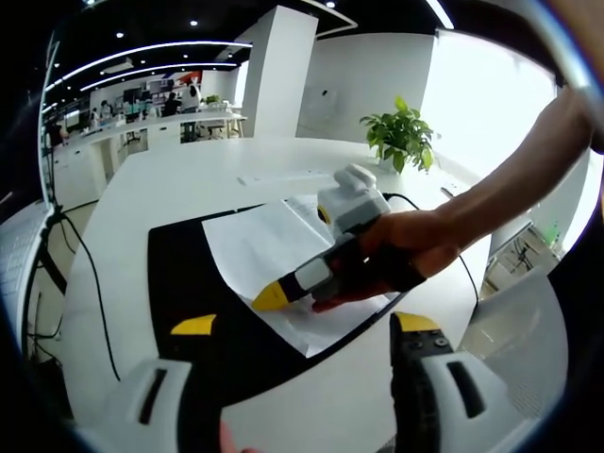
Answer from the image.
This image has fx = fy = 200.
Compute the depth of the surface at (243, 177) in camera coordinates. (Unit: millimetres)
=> 537 mm
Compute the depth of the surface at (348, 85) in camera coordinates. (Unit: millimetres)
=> 2522 mm
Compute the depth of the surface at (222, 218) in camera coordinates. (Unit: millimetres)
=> 362 mm
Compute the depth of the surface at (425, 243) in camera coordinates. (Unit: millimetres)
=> 162 mm
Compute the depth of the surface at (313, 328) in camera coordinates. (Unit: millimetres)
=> 214 mm
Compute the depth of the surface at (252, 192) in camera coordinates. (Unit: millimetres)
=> 468 mm
